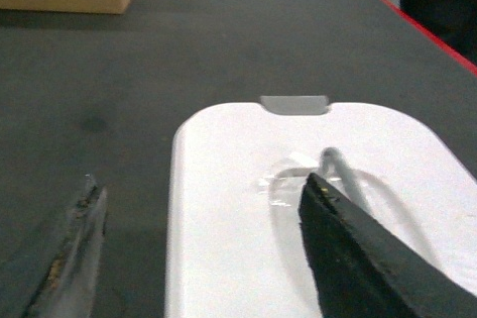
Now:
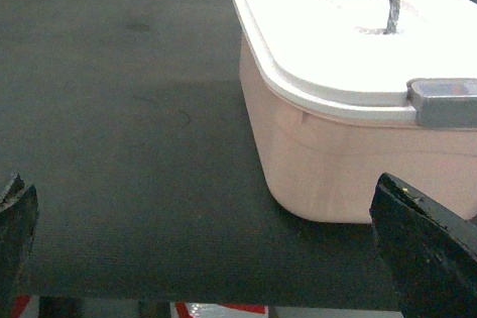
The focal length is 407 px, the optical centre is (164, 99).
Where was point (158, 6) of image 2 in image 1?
[124, 86]
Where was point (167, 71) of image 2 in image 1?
[113, 209]
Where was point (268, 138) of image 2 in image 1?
out of view
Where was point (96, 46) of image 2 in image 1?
[36, 161]
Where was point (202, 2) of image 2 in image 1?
[176, 79]
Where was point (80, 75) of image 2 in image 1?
[4, 216]
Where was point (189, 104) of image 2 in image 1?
[127, 279]
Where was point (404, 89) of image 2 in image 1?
out of view
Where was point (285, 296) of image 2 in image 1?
out of view
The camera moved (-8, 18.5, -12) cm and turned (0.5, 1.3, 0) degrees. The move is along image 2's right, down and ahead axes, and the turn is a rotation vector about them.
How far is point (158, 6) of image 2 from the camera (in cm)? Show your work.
Same point in image 1: (124, 86)
Lens distortion: small
With the camera's turn undone = (124, 86) rotated by (-0.5, -1.3, 0) degrees = (115, 90)
Parallax in y = 90 − 6 = 84 px
Pixels from centre = 90 − 99 = -9 px
Depth = (focal length × move down − pixels from centre × move ahead) ÷ parallax = (407 × 18.5 − (-9) × (-12)) ÷ 84 = (7529.5 − 108) ÷ 84 = 7421.5 ÷ 84 = 88.4 cm
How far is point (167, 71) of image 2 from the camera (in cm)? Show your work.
Same point in image 1: (113, 209)
Lens distortion: small
With the camera's turn undone = (113, 209) rotated by (-0.5, -1.3, 0) degrees = (103, 213)
Parallax in y = 213 − 71 = 142 px
Pixels from centre = 213 − 99 = 114 px
Depth = (focal length × move down − pixels from centre × move ahead) ÷ parallax = (407 × 18.5 − 114 × (-12)) ÷ 142 = (7529.5 − (-1368)) ÷ 142 = 8897.5 ÷ 142 = 62.7 cm
